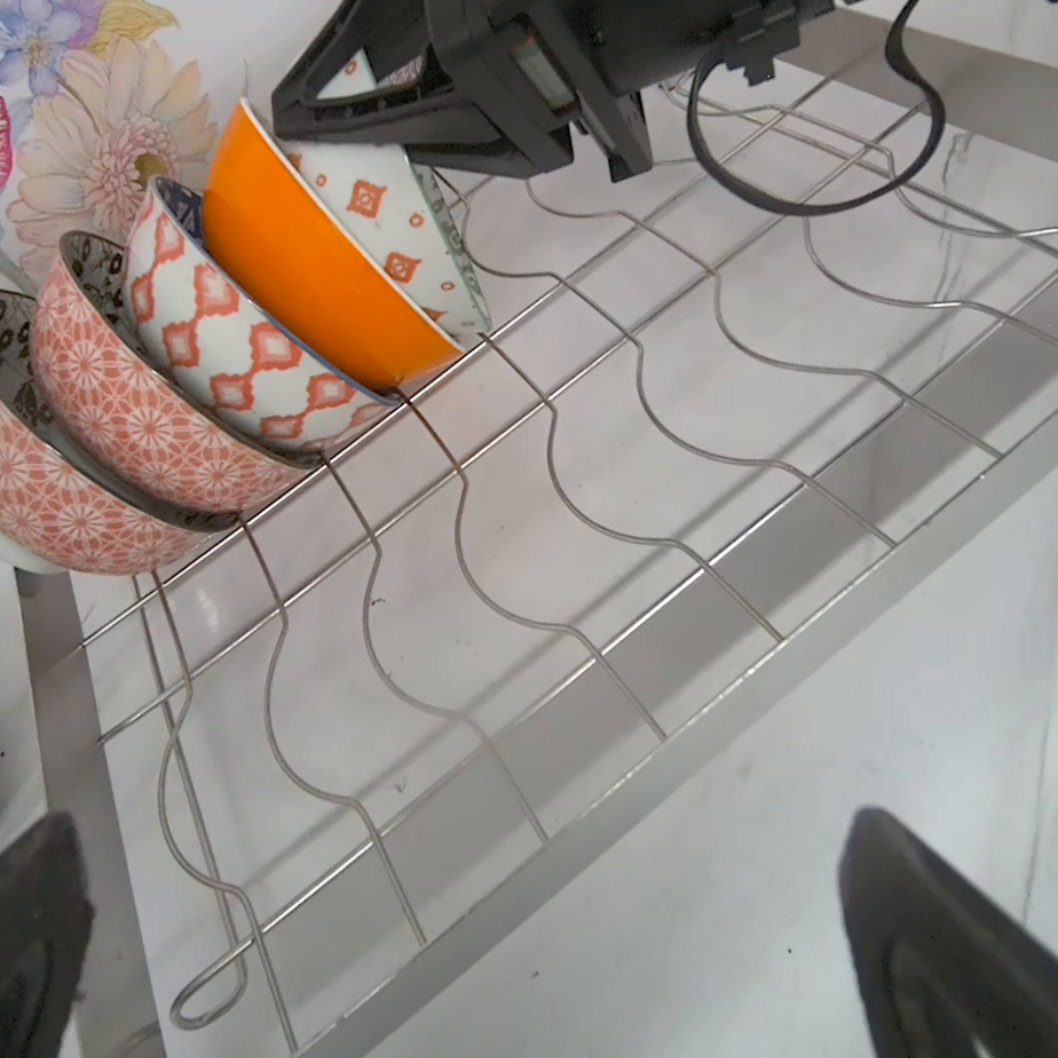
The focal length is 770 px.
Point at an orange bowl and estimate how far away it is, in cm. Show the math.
Position in the image: (274, 235)
Opposite edges: (260, 306), (346, 231)
Size in pixels = √((346 − 260)² + (306 − 231)²) = 114 px
Physical size ≈ 3.6 cm
Distance = focal length × physical size ÷ size in pixels = 770 × 3.6 ÷ 114 = 24.3 cm
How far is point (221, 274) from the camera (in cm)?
22.8
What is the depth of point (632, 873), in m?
0.22
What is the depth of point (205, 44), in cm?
41.9
